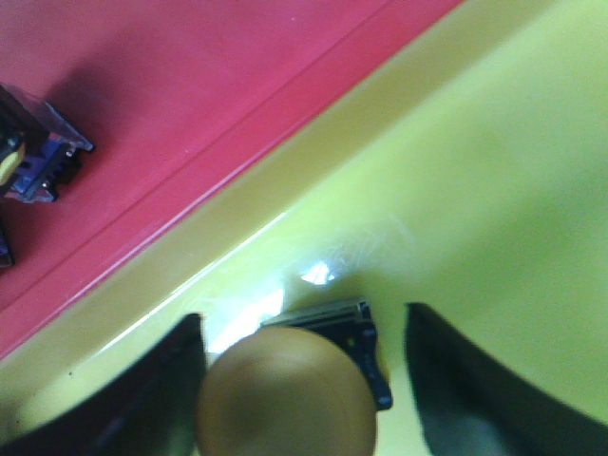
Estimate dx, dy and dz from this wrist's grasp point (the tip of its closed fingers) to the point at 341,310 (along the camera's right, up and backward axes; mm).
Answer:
(10, 2, -35)

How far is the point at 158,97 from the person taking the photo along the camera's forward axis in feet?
0.62

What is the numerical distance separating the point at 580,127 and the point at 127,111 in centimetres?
16.8

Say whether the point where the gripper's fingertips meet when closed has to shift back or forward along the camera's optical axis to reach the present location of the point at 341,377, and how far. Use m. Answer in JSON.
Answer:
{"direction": "back", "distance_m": 0.022}

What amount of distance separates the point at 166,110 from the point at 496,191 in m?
0.13

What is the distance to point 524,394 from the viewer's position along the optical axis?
0.244ft

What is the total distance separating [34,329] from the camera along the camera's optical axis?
0.16m

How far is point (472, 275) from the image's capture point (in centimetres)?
16.2

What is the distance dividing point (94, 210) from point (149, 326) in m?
0.05

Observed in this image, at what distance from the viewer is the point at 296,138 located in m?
0.15

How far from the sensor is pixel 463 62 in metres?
0.16

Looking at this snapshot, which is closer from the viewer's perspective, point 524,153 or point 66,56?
point 524,153

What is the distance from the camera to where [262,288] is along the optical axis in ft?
0.58

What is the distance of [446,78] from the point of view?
0.17 meters

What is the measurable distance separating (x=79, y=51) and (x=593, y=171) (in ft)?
0.66

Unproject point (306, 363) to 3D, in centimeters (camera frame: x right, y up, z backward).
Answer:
(0.1, -3.0, -9.5)

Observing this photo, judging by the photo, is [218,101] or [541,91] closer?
[541,91]

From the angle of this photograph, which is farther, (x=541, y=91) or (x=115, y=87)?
(x=115, y=87)

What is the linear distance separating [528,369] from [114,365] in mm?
153

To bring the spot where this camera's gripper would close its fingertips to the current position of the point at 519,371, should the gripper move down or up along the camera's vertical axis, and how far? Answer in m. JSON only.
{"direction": "down", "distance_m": 0.020}

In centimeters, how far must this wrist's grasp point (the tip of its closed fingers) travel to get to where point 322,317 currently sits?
3.2

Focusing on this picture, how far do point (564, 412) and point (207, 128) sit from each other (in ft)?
0.49

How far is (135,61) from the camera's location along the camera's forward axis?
0.19 meters

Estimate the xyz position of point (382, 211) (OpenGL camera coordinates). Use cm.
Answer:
(3.0, 0.2, -17.0)

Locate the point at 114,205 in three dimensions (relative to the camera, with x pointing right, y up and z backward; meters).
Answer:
(-0.075, 0.005, -0.189)

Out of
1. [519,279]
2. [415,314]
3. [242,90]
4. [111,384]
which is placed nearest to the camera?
[111,384]

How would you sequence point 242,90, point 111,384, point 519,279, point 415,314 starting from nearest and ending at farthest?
point 111,384 < point 415,314 < point 519,279 < point 242,90
